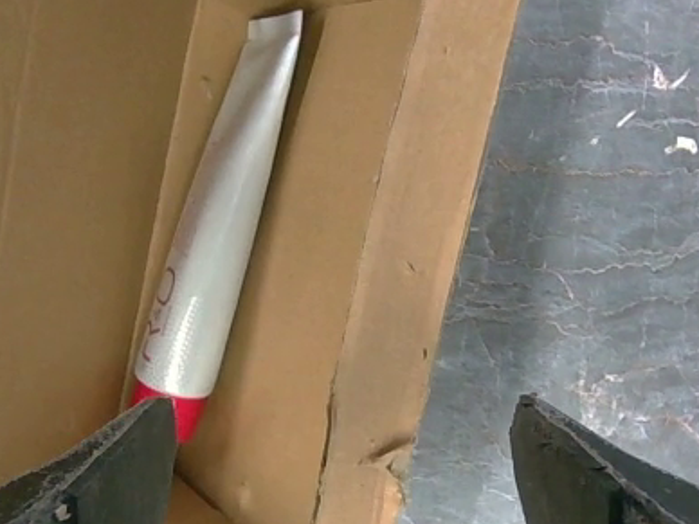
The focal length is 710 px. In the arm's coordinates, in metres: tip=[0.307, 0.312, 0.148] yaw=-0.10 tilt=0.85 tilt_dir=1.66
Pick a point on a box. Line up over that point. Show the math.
Box: pixel (4, 78)
Going straight down, the gripper lands at: (412, 359)
Gap right in the picture ≈ -0.075 m
Gap up in the picture ≈ 0.074 m
Picture right, in the arm's axes = (cos(yaw), sin(yaw)) = (cos(-0.10), sin(-0.10)) = (0.995, -0.100)
Picture up, in the arm's axes = (-sin(yaw), cos(yaw)) = (0.100, 0.995)
Move = gap right * picture right + gap up * picture up = -0.075 * (0.995, -0.100) + 0.074 * (0.100, 0.995) = (-0.067, 0.081) m
New position = tip + move = (0.307, 0.312) + (-0.067, 0.081) = (0.240, 0.393) m
Length of the move = sqrt((-0.067)^2 + 0.081^2) = 0.105 m
Lined up to begin with (within 0.02 m)? 0.105 >= 0.02, so no
